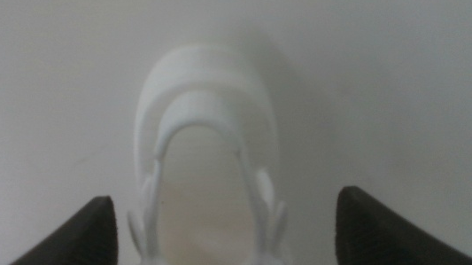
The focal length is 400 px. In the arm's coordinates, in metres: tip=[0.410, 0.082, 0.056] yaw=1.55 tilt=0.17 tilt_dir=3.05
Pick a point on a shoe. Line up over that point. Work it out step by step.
Shoe: pixel (204, 173)
Going straight down, the gripper lands at: (229, 168)
Offset right in the image ≈ -0.010 m
Offset up in the image ≈ -0.002 m
Image right, in the arm's axes = (cos(yaw), sin(yaw)) = (cos(1.55), sin(1.55)) = (0.021, 1.000)
Image up, in the arm's axes = (-sin(yaw), cos(yaw)) = (-1.000, 0.021)
Move = offset right × image right + offset up × image up = -0.010 × (0.021, 1.000) + (-0.002) × (-1.000, 0.021) = (0.002, -0.010) m
Goal = tip + move = (0.410, 0.082) + (0.002, -0.010) = (0.412, 0.072) m
Distance to move = √(0.002² + (-0.010)²) = 0.010 m
Lined up to begin with (within 0.02 m)? 0.010 < 0.02, so yes
